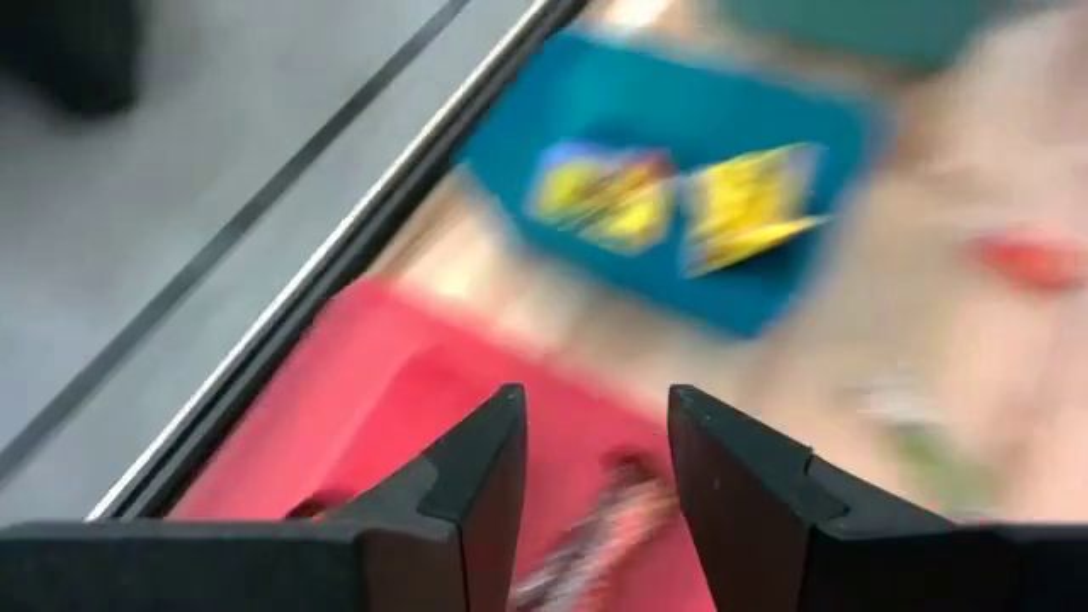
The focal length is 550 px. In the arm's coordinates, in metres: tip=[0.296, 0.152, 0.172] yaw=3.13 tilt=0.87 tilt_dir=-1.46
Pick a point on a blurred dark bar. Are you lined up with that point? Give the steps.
Blurred dark bar: pixel (594, 527)
Going straight down, the gripper lands at: (623, 521)
Offset right in the picture ~ -0.013 m
Offset up in the picture ~ -0.002 m
Picture right, in the arm's axes = (cos(yaw), sin(yaw)) = (cos(3.13), sin(3.13)) = (-1.000, 0.012)
Picture up, in the arm's axes = (-sin(yaw), cos(yaw)) = (-0.012, -1.000)
Move = offset right * picture right + offset up * picture up = -0.013 * (-1.000, 0.012) + (-0.002) * (-0.012, -1.000) = (0.013, 0.002) m
Goal = tip + move = (0.296, 0.152) + (0.013, 0.002) = (0.309, 0.154) m
Distance to move = sqrt(0.013**2 + 0.002**2) = 0.013 m
Lined up (within 0.02 m)? 0.013 < 0.02, so yes
